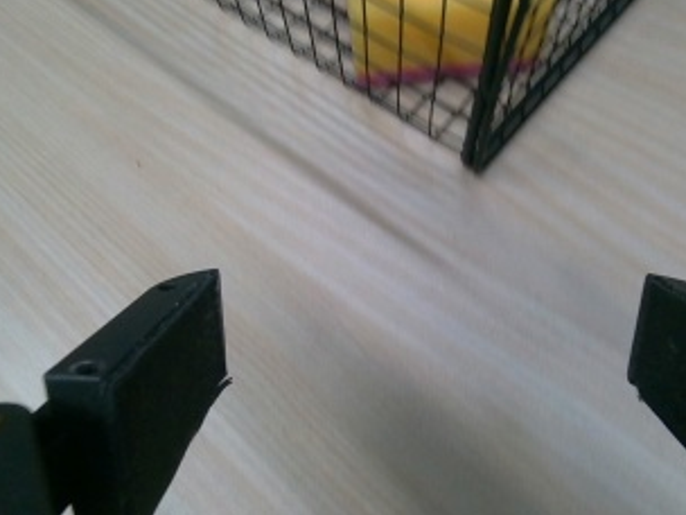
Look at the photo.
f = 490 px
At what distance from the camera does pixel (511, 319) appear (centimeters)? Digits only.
14.5
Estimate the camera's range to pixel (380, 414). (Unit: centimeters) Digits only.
13.8
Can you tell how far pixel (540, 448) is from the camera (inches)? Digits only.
5.1
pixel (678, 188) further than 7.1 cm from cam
Yes
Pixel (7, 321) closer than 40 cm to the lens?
Yes
